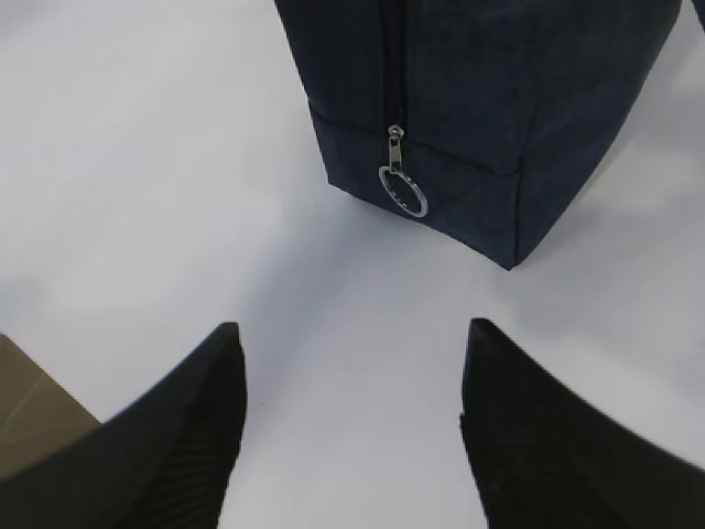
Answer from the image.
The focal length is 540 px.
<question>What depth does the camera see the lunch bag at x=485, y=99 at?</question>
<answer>roughly 19.0 cm</answer>
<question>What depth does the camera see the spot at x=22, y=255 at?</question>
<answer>roughly 39.5 cm</answer>
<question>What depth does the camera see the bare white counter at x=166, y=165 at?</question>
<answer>roughly 39.2 cm</answer>
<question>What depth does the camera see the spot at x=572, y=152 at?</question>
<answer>roughly 23.4 cm</answer>
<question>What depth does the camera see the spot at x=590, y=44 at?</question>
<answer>roughly 17.9 cm</answer>
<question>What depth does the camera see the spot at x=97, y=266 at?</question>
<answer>roughly 37.0 cm</answer>
